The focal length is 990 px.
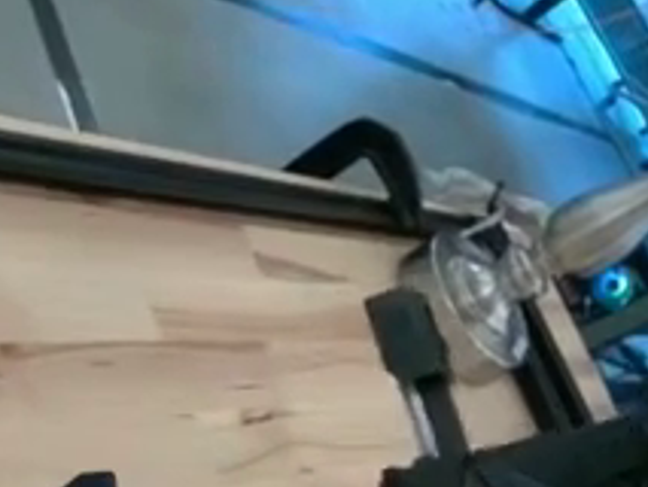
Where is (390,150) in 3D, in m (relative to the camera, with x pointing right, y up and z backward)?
(0.050, 0.072, -0.814)

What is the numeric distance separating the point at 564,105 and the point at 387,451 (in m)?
4.430

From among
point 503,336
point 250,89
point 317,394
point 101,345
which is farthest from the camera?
point 250,89

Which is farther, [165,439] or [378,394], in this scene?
[378,394]

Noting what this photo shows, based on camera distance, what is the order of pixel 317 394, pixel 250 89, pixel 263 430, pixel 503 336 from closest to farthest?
1. pixel 263 430
2. pixel 317 394
3. pixel 503 336
4. pixel 250 89

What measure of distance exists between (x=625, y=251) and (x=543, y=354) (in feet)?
0.581

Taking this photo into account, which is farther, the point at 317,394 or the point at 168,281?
the point at 317,394

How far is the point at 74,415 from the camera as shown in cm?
46.5

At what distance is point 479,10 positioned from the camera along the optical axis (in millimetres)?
4614

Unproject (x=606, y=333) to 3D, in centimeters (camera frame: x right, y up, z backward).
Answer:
(61.7, -20.4, -226.2)

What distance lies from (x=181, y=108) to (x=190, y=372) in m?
1.851

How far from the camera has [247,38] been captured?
9.173 feet

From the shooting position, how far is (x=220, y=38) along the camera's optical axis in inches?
105.12

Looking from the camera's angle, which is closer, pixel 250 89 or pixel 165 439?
pixel 165 439

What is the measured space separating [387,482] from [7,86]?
1728mm

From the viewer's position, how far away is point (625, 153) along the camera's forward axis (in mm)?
4950

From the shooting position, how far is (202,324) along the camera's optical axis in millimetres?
579

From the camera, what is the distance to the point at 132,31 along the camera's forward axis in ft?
7.712

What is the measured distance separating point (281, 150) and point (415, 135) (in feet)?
2.794

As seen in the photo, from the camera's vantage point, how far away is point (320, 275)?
2.328 ft

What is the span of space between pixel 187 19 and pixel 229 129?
1.126 ft

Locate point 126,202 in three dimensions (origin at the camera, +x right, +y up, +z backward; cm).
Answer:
(-11.9, 2.4, -58.5)

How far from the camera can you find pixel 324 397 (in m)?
0.636
